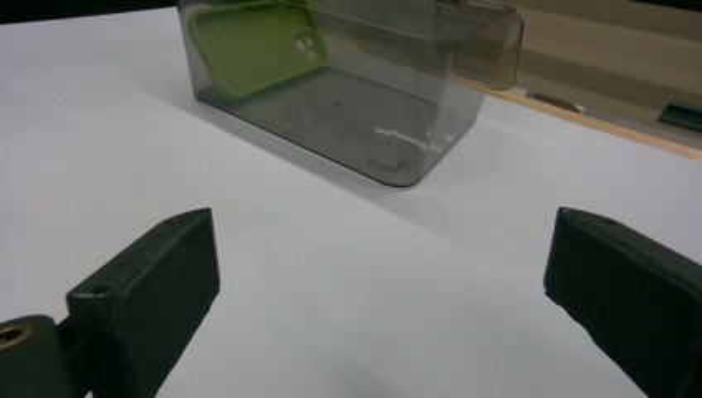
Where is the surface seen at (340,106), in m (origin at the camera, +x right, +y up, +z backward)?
(-0.007, 0.059, -0.234)

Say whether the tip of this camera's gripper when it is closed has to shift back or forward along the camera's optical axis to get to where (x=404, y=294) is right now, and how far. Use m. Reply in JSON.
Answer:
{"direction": "forward", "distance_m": 0.066}

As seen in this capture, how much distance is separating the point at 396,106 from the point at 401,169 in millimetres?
44

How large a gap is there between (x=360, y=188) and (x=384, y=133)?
0.041m

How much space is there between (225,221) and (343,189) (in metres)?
0.077

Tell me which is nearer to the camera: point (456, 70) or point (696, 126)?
point (456, 70)

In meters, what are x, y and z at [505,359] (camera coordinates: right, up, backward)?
(0.068, -0.070, -0.156)

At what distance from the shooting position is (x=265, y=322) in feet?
0.521

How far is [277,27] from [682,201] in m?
0.322

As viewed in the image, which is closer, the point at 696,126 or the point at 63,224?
the point at 63,224

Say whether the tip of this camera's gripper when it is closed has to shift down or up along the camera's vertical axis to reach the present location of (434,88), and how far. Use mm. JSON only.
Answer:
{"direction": "up", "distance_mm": 69}

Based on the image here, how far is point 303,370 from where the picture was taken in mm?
144

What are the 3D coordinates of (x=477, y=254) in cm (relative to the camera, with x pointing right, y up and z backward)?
(7.3, -3.2, -20.5)

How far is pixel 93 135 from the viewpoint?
260mm

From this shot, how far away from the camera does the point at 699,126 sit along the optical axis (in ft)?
3.634

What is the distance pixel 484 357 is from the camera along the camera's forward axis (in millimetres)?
156

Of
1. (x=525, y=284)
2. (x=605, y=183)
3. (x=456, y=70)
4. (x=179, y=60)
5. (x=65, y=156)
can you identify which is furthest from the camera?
(x=179, y=60)

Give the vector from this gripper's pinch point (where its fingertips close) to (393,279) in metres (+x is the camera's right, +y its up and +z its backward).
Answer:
(0.013, -0.035, -0.072)

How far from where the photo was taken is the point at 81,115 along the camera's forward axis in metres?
0.281

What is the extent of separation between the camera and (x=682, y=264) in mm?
67

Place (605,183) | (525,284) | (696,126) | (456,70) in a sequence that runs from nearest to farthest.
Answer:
(525,284)
(456,70)
(605,183)
(696,126)

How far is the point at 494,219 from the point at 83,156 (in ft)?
0.902

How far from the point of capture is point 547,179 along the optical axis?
276mm

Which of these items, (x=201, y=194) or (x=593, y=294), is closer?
(x=593, y=294)

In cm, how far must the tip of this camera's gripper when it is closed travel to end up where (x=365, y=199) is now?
12.2

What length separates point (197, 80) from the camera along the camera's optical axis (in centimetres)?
30.6

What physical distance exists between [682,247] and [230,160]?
0.303m
